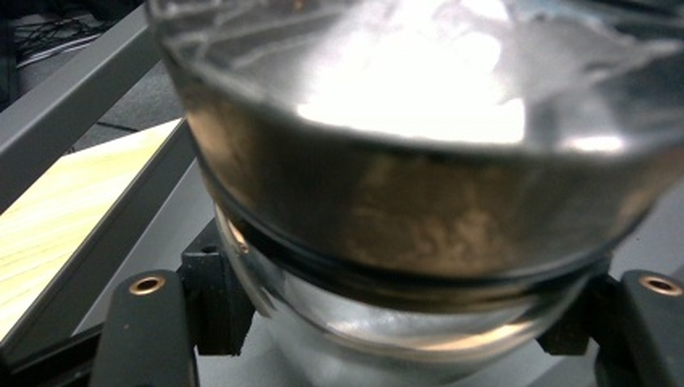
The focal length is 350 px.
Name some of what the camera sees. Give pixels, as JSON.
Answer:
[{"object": "jar", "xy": [420, 162]}]

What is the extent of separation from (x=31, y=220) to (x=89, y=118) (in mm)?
260

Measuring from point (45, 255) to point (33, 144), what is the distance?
226mm

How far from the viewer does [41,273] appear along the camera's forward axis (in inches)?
10.04

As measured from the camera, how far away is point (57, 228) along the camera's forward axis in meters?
0.282

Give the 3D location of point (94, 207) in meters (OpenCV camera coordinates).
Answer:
(-0.211, 0.011, 0.296)

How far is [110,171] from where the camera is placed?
0.319m

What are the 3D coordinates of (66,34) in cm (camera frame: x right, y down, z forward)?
(-140.3, -81.3, 177.1)

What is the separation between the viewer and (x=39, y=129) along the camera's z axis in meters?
0.099

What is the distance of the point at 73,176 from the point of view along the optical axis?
31.4 cm

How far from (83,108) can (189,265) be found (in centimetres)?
7.2

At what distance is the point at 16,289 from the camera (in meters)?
0.246

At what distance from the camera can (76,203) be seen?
297 mm

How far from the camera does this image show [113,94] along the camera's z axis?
4.31 inches
